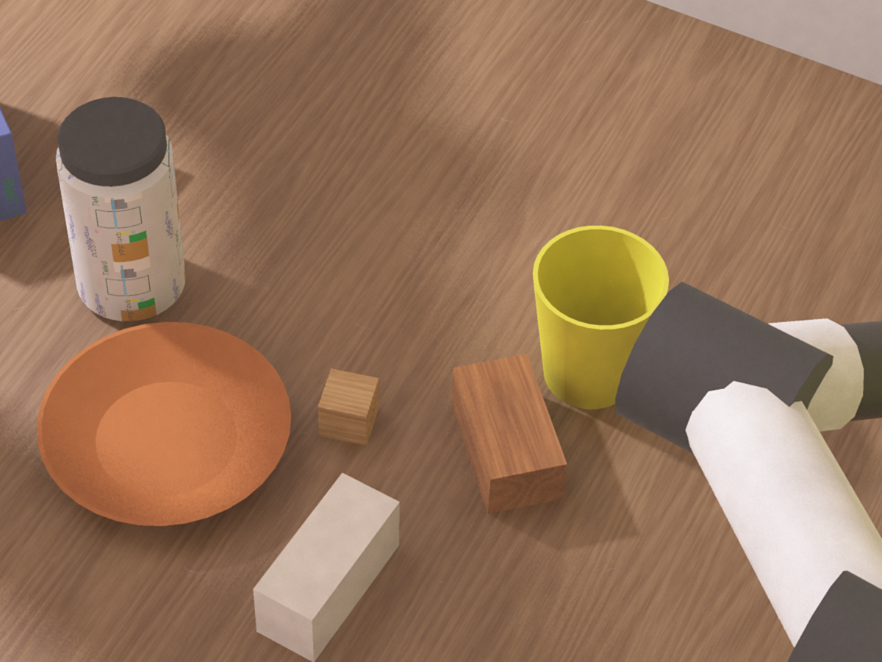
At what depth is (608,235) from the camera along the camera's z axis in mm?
1394

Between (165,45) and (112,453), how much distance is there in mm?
377

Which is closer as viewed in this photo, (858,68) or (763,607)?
(763,607)

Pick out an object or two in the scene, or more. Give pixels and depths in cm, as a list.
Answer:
- jar (121, 208): 136.8 cm
- plate (163, 424): 140.4 cm

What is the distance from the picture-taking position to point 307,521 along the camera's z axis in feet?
4.288

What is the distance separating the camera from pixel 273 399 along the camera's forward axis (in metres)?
1.399

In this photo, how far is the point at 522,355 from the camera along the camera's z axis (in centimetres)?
140.3

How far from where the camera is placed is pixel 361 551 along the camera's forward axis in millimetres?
1295

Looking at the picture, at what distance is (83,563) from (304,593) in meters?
0.155

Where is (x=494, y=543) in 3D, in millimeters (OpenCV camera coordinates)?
(33, 132, 1357)

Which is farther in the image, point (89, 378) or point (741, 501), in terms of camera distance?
point (89, 378)

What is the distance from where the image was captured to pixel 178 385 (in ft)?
4.670

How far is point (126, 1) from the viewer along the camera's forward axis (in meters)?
1.657

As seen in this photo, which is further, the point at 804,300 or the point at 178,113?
the point at 178,113

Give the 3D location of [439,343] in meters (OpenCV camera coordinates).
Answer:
(-0.001, 0.009, 1.456)

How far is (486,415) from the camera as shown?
1.372 metres

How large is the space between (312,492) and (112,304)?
192 millimetres

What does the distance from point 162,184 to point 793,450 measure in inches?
19.22
